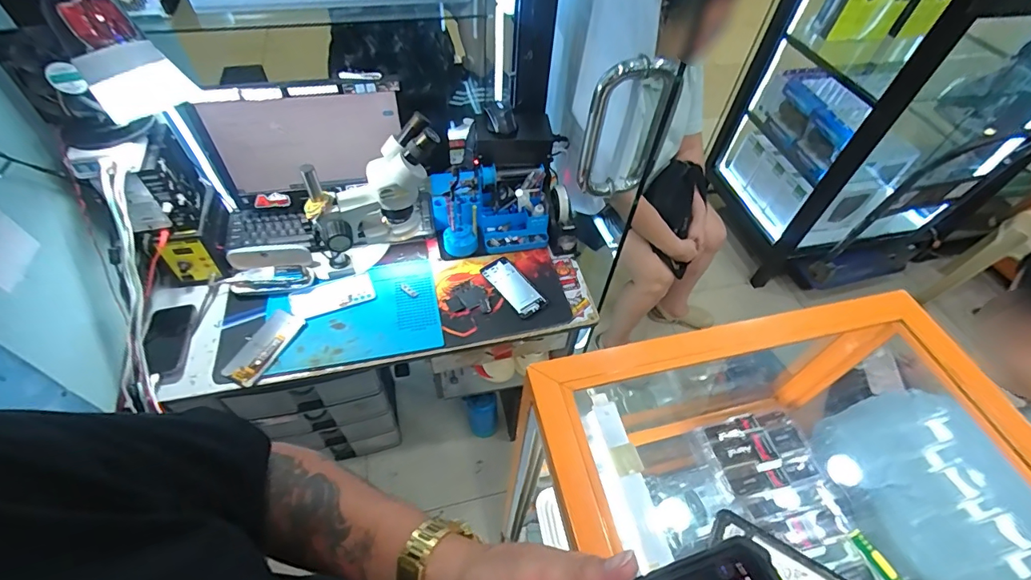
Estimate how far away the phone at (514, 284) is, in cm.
100.7
